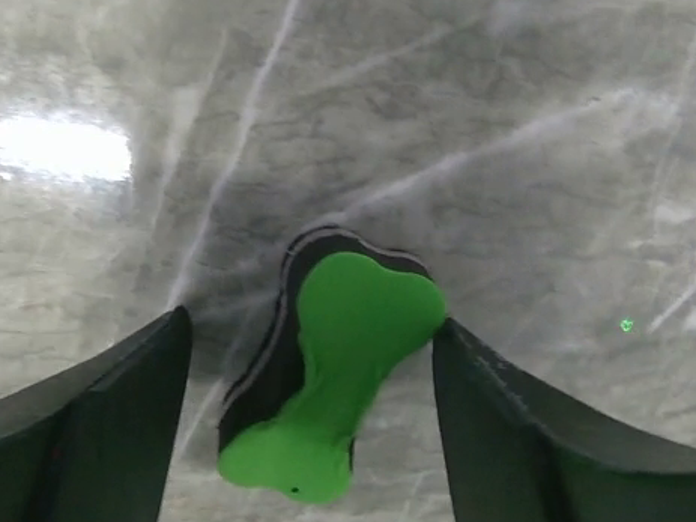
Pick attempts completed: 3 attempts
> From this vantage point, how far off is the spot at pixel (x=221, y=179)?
5.4 inches
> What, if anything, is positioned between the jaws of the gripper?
A green and black bone-shaped object is positioned between the jaws.
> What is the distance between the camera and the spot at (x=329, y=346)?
5.3 inches
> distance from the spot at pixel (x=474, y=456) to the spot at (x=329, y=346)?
1.7 inches
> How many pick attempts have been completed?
3 attempts
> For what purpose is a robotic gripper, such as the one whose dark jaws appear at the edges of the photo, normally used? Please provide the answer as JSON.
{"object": "robotic gripper", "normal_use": "grasping and moving objects"}
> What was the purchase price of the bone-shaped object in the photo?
The purchase price cannot be determined from the photo.
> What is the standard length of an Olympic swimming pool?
50 metres
